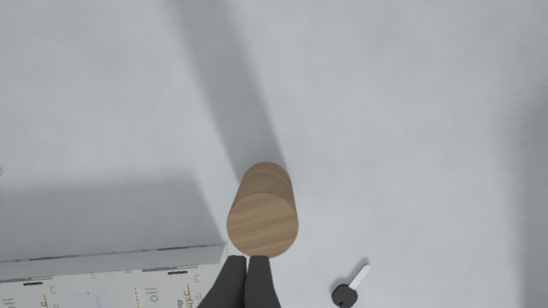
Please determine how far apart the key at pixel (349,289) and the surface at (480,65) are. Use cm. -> 19.5 centimeters
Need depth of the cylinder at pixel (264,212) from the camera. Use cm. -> 16.5 centimeters
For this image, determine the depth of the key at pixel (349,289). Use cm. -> 25.1 centimeters
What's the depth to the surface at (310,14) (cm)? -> 21.3 centimeters
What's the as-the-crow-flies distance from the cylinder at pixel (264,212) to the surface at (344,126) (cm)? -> 10.0 centimeters
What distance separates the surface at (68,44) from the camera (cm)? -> 21.8 centimeters
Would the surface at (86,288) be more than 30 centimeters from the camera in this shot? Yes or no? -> no
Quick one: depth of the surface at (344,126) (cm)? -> 22.8 centimeters
